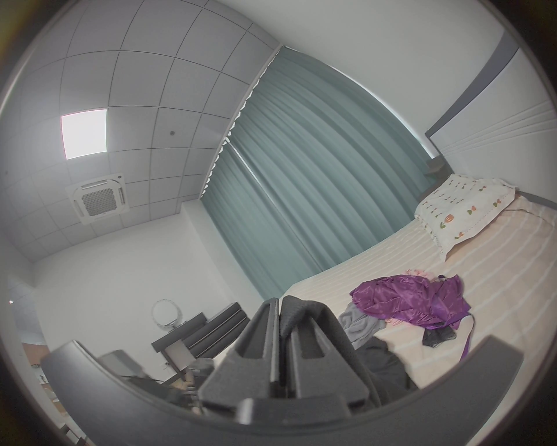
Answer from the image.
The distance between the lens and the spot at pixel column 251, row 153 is 2.06 meters.
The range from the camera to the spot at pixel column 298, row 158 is 1.67 meters.
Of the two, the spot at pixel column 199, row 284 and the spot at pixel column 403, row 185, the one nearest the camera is the spot at pixel column 403, row 185.
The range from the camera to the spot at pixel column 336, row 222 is 1.63 meters.
